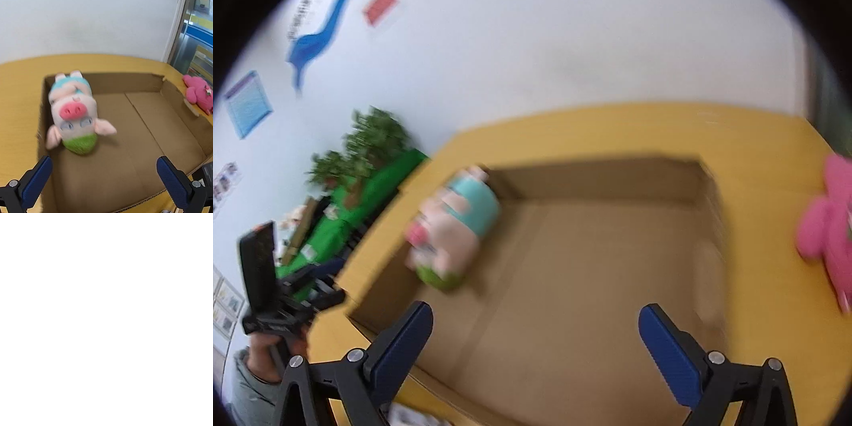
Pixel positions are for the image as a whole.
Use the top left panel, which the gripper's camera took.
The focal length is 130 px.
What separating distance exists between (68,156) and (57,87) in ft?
0.472

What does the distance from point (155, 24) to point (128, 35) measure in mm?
250

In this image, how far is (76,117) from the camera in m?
0.207

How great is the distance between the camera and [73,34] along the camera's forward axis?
66.0 centimetres

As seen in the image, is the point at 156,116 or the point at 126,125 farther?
the point at 156,116

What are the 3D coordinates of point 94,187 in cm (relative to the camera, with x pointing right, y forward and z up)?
(-2.1, 20.1, -14.8)

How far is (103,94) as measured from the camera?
414 millimetres

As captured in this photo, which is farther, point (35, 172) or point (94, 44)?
point (94, 44)

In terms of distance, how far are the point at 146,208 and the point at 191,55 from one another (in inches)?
44.44

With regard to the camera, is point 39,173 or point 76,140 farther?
point 76,140

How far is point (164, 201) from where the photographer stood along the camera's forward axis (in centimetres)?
19.1

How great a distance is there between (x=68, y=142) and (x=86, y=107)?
2.92 inches

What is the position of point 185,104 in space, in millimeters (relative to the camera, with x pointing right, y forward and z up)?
(280, 389, 13)

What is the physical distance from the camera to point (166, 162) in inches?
3.41

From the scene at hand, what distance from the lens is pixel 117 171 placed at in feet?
0.769

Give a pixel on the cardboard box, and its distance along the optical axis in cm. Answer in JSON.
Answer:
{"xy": [148, 84], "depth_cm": 45.2}

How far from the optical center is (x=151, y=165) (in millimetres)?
256

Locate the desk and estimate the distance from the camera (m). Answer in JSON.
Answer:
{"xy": [3, 105], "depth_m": 0.319}

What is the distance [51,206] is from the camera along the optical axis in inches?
5.48
